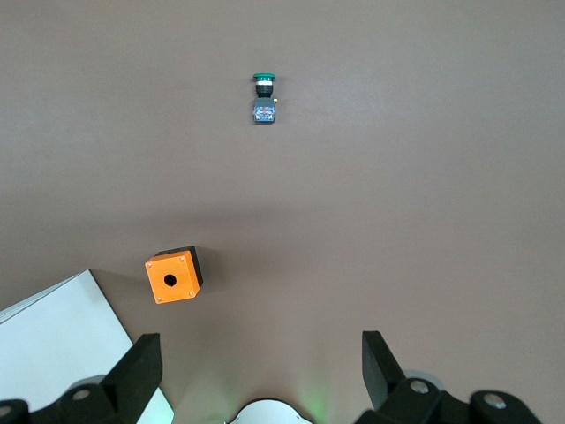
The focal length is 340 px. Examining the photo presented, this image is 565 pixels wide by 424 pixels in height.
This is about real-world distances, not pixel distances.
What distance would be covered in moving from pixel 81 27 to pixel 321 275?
602mm

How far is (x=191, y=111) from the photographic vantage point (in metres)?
0.595

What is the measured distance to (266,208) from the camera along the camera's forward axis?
628 millimetres

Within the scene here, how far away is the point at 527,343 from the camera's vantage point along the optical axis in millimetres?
675

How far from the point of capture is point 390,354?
12.5 cm

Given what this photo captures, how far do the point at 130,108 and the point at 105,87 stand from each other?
0.054 meters

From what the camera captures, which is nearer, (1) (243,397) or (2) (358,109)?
(2) (358,109)

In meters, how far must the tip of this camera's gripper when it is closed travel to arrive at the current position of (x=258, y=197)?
0.470

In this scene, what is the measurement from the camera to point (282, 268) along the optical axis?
651 millimetres

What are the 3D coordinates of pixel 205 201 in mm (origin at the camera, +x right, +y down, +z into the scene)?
(-146, -21, 627)

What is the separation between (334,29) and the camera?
22.23 inches

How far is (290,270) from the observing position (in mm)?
652

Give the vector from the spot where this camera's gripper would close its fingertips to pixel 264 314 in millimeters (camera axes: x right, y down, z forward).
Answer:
(-29, 138, 507)

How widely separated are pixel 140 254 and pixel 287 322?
12.29 inches

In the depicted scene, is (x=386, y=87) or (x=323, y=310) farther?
(x=323, y=310)

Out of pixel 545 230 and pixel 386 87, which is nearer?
pixel 386 87

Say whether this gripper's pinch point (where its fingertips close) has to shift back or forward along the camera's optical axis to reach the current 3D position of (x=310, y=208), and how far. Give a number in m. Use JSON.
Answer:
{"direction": "forward", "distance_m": 0.463}

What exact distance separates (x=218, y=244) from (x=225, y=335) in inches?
7.46

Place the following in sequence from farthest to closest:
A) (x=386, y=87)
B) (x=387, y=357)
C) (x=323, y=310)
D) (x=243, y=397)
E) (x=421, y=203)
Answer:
(x=243, y=397), (x=323, y=310), (x=421, y=203), (x=386, y=87), (x=387, y=357)

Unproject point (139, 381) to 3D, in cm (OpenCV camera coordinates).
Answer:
(-5.4, 6.3, 12.6)

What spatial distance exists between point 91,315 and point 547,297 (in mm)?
856

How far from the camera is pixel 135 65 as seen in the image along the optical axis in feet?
1.907

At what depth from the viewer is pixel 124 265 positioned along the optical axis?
0.654 meters

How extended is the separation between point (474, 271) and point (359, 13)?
1.667 feet

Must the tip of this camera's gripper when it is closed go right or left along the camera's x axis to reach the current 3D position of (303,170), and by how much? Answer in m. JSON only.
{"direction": "right", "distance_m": 0.044}

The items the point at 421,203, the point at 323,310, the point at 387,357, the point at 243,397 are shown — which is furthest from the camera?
the point at 243,397

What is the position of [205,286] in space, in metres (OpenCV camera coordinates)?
(-0.154, 0.142, 0.661)
